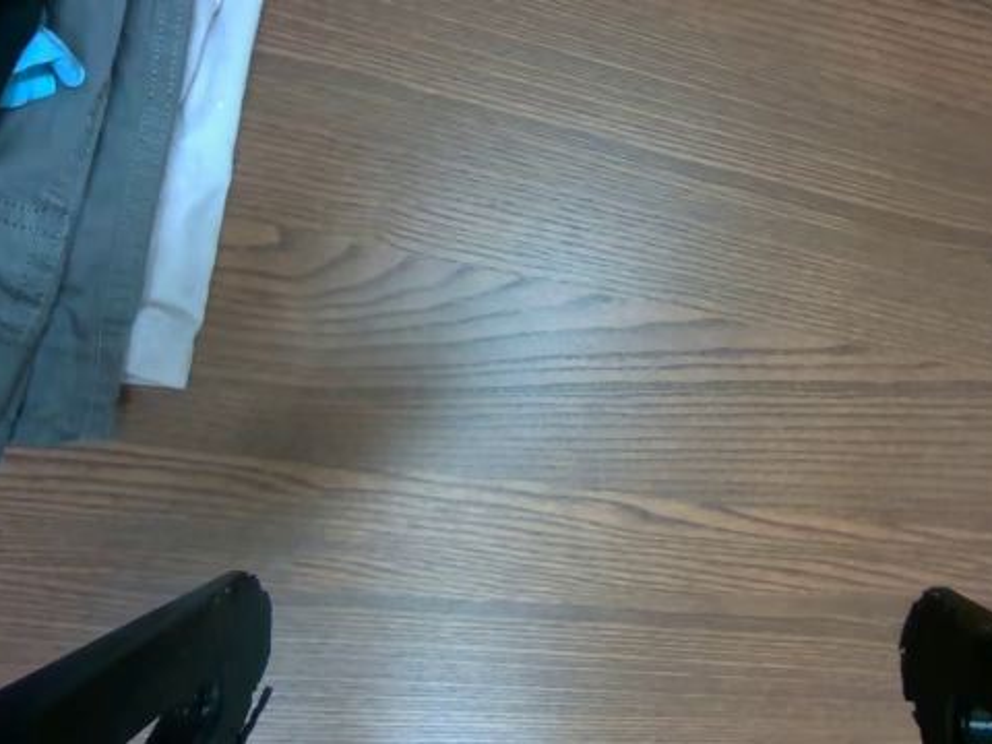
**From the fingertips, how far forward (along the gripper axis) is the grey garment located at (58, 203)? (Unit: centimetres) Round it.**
21 cm.

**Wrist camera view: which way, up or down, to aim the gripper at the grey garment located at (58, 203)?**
Up.

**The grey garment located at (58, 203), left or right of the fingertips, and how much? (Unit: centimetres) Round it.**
22 cm left.

